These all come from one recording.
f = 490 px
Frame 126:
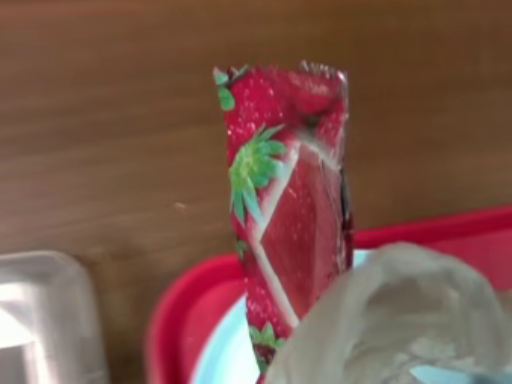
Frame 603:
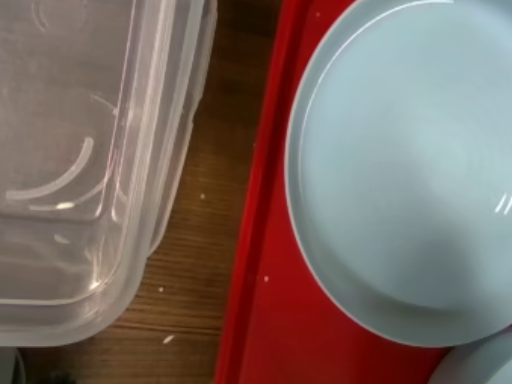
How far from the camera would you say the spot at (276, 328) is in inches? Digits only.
9.3

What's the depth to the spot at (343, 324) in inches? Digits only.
9.6

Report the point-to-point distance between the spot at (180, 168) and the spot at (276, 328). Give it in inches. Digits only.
3.5

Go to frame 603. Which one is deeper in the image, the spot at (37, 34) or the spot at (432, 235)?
spot at (432, 235)

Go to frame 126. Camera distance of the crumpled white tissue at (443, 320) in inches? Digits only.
3.7

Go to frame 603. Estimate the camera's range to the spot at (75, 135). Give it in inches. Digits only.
8.1

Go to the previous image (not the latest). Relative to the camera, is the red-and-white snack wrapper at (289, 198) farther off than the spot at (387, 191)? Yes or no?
no

